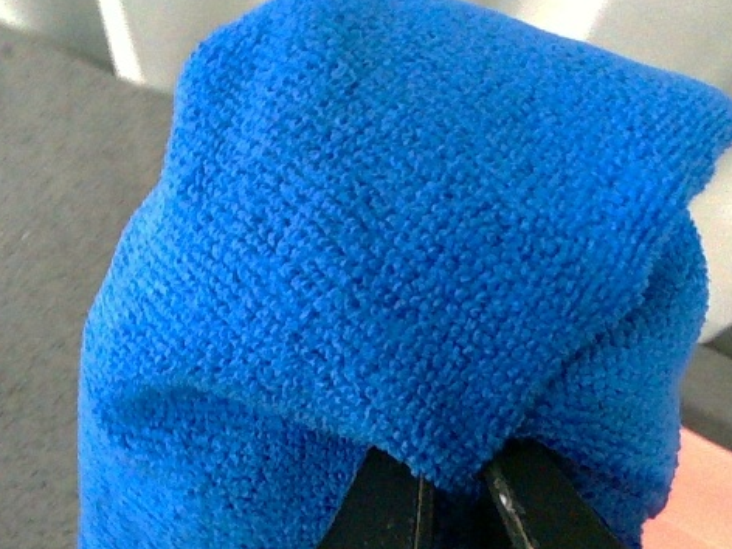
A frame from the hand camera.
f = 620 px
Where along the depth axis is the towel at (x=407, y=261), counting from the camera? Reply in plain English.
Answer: 7.7 cm or so.
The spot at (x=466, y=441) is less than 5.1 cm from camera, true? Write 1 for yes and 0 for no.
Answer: 0
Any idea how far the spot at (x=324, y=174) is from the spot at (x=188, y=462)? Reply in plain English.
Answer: They're about 4.9 cm apart.
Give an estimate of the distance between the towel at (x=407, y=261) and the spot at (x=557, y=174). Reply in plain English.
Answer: Around 2.3 cm.
